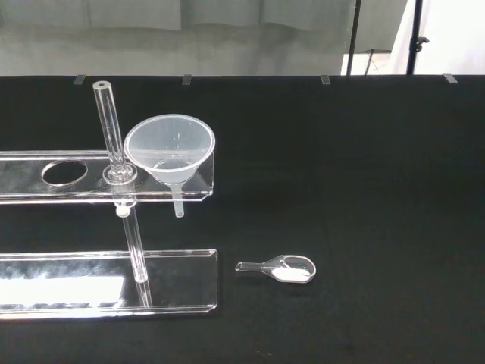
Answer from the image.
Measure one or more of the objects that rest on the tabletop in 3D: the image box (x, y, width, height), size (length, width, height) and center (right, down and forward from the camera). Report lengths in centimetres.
- clear glass scoop: [235, 255, 81, 29]; [10.5, 2.9, 2.3]; [4.4, 11.7, 61.5] cm

